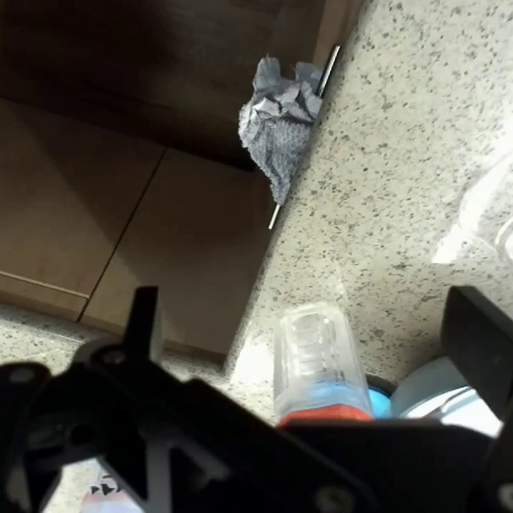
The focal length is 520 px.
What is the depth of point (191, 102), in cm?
128.1
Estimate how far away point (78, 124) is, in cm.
122.7
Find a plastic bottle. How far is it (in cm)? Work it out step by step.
Location: (321, 382)
Edges: (275, 365), (358, 360)
Span in pixels = sqrt((358 - 275)^2 + (365 - 360)^2) = 83 px
Real span ≈ 7.4 cm
Depth = focal length * real span / span in pixels = 520 * 7.4 / 83 = 46.4 cm
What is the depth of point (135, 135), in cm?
132.4
